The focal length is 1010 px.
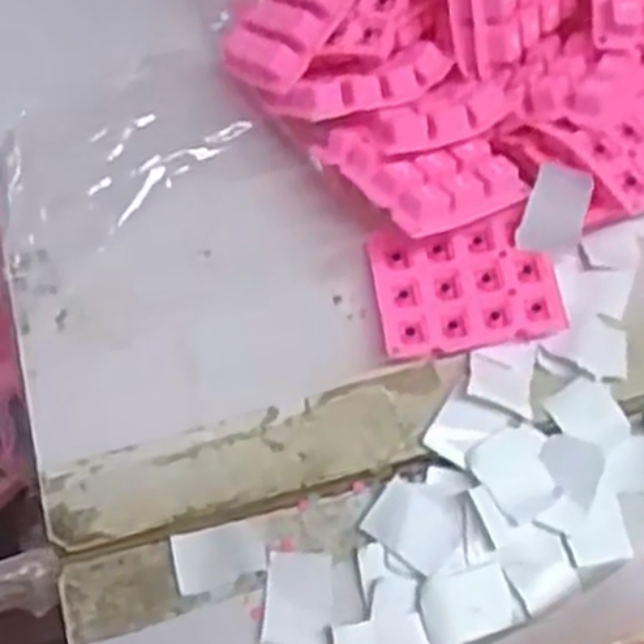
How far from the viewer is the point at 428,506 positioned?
31.7 cm

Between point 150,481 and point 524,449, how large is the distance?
12.1 cm

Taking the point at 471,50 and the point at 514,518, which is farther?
the point at 471,50

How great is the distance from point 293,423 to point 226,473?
0.028 m

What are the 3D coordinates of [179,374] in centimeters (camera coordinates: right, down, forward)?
(-4.8, 1.8, 34.2)

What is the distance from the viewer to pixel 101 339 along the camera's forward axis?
1.150 ft

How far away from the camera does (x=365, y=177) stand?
0.332 meters

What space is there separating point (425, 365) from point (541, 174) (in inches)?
2.88

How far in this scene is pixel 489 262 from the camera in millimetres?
340

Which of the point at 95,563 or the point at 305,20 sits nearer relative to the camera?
the point at 95,563

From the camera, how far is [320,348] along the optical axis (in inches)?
13.47

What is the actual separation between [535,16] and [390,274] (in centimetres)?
10.0

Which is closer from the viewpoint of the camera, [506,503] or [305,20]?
[506,503]

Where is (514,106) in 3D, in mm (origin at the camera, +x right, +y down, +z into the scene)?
(63, -71, 335)

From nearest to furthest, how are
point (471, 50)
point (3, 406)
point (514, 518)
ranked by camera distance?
point (514, 518) < point (471, 50) < point (3, 406)

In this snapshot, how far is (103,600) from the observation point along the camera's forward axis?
1.043 feet

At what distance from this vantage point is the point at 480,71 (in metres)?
0.343

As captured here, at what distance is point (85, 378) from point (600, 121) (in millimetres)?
189

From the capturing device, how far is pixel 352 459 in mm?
322

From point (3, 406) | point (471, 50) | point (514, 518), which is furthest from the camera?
point (3, 406)

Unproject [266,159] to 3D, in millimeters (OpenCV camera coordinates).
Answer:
(-20, -59, 377)

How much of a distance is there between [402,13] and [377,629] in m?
0.202

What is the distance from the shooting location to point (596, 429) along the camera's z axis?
32.3cm
